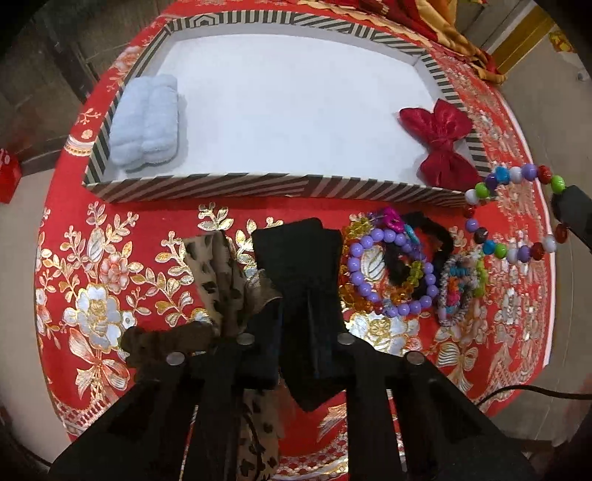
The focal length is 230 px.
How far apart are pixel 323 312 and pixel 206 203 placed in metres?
0.103

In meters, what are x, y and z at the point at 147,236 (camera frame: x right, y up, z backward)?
(-0.099, 0.004, -0.133)

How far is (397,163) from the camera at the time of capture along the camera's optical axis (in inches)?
6.71

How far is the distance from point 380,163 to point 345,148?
3.2 cm

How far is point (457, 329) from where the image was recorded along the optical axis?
6.13 inches

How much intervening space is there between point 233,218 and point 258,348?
0.091 m

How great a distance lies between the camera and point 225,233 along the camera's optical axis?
0.141m

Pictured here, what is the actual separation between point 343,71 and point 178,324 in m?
0.270

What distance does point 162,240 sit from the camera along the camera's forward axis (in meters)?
0.135

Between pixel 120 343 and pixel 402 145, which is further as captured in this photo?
pixel 402 145

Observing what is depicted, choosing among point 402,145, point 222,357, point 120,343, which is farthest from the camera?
point 402,145

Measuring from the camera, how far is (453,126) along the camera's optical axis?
16.2 centimetres

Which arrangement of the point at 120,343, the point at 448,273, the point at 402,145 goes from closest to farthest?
the point at 120,343
the point at 448,273
the point at 402,145

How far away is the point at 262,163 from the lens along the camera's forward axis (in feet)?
0.498

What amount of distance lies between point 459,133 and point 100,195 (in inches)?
12.16

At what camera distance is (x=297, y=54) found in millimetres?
183

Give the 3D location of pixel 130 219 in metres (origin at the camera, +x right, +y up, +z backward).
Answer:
(-0.116, 0.016, -0.133)

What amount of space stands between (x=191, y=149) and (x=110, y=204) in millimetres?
77

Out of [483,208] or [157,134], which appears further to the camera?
[483,208]

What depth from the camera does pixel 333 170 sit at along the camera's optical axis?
0.159 meters

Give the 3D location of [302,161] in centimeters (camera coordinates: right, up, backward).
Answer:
(0.7, 5.8, -15.7)

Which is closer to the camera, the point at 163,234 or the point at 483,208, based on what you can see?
the point at 163,234

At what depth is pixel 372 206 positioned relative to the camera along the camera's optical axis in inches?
6.33
